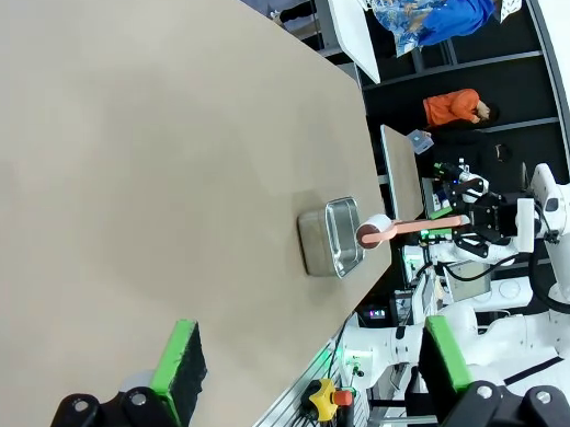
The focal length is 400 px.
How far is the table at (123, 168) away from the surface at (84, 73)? They're about 9.2 cm apart.
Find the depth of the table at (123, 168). Close to 33.6 cm.
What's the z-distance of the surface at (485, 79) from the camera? 323.9 cm from the camera.
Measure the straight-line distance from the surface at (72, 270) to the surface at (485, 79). I'd say 381.3 cm.
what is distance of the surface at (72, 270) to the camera The surface at (72, 270) sits about 27.2 cm away.
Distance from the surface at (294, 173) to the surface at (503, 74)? Estimated: 342.0 cm.
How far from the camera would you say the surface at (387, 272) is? It's about 213.3 cm away.
